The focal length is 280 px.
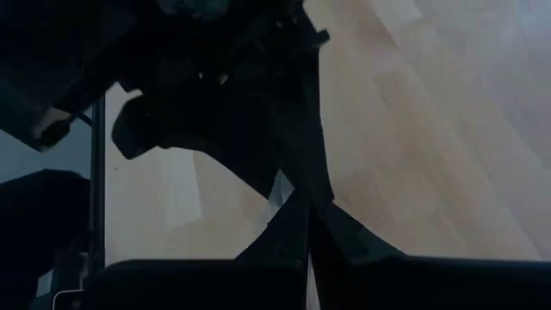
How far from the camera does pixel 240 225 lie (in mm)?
274

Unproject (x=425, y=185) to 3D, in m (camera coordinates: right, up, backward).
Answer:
(0.133, -0.027, -0.246)

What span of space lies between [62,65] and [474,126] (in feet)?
0.990

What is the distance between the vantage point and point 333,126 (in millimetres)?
290

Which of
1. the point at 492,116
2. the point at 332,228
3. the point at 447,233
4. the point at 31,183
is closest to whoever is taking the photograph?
the point at 332,228

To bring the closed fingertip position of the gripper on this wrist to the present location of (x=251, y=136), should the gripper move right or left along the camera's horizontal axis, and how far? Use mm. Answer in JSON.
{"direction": "left", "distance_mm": 23}

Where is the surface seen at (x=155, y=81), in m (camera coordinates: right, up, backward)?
(-0.053, 0.033, -0.121)

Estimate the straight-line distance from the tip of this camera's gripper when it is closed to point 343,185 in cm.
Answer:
16.3

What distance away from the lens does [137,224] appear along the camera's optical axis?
0.303m

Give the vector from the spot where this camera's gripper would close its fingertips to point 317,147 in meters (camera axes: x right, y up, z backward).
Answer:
(0.009, 0.022, -0.024)

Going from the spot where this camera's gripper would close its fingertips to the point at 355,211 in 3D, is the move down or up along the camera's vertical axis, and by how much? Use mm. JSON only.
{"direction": "down", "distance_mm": 32}

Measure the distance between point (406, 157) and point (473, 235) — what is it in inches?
3.22

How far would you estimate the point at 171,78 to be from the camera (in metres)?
0.123

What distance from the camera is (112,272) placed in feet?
0.112

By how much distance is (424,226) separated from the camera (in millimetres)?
233

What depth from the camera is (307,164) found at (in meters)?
0.129

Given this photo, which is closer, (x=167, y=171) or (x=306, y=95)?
(x=306, y=95)

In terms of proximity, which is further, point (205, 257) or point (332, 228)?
point (205, 257)

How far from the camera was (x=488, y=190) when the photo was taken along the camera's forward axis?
0.760ft

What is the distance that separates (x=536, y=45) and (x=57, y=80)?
1.249 ft

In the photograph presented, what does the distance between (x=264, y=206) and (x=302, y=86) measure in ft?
0.555

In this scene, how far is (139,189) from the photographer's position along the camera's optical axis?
0.320 meters

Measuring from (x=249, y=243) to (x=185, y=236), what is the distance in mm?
70

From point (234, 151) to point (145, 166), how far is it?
23.2cm

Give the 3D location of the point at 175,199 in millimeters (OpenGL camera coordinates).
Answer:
(-110, -48, -303)

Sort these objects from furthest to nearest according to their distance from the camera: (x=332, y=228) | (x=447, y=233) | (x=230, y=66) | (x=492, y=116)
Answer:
1. (x=492, y=116)
2. (x=447, y=233)
3. (x=230, y=66)
4. (x=332, y=228)

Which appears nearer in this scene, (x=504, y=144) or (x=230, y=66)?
(x=230, y=66)
